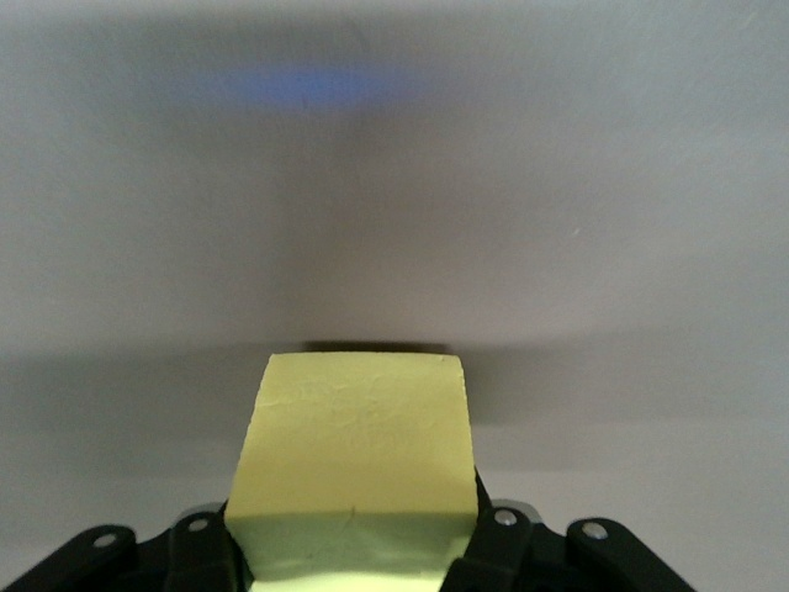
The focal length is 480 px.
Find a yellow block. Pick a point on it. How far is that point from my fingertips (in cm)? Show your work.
Where the fingertips would meet: pixel (366, 471), depth ≈ 16.4 cm
Yellow block: pixel (354, 490), depth ≈ 11.3 cm
Ahead = object depth − fingertip depth = 11.3 − 16.4 = -5.1 cm
Right of the fingertips ≈ 0.1 cm
Down from the fingertips ≈ -1.4 cm
Total distance = √(ahead² + right² + down²) = √((-5.1)² + 0.1² + (-1.4)²) = 5.3 cm
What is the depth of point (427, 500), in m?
0.112
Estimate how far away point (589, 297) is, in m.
0.149
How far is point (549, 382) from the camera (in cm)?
17.0
